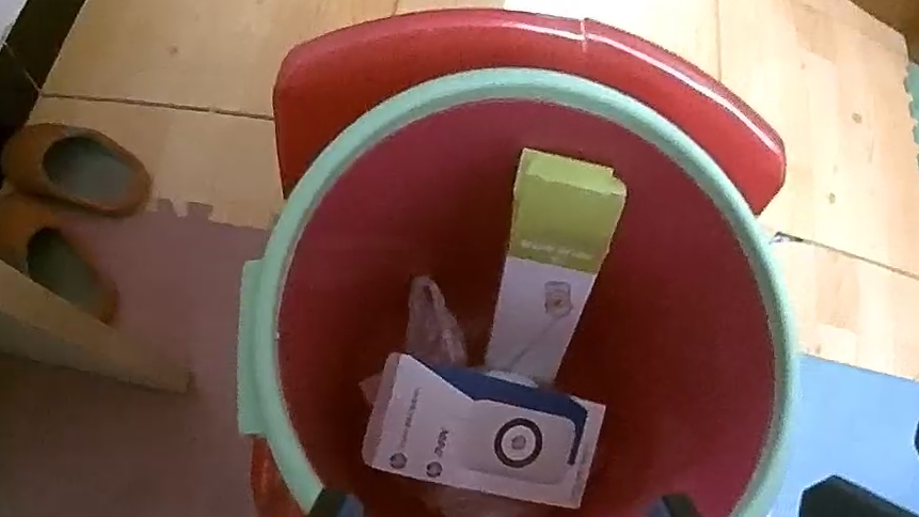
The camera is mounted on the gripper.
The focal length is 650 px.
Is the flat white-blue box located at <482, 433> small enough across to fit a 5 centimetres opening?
nope
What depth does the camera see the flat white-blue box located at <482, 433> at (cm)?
approx. 41.5 centimetres
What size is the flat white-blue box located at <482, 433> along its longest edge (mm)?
approx. 152 millimetres
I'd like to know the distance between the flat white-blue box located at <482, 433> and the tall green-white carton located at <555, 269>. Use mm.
approx. 121 millimetres
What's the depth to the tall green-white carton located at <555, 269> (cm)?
approx. 35.7 centimetres
